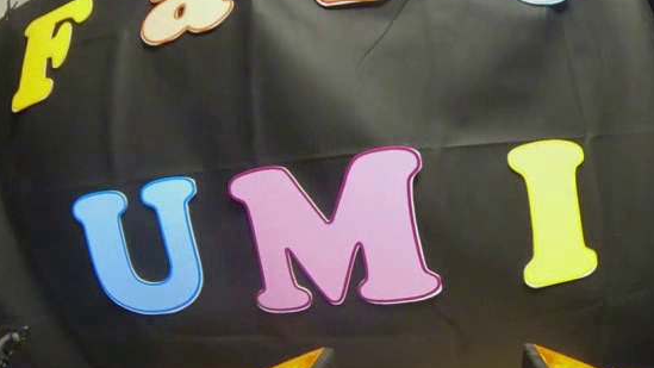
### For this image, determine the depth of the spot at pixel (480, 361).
649 mm.

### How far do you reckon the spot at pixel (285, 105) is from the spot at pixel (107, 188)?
434 mm.

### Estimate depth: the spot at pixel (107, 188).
722 mm.

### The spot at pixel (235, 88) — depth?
712 mm.

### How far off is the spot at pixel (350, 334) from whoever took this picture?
679 mm.

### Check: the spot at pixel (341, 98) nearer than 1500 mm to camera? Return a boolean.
True

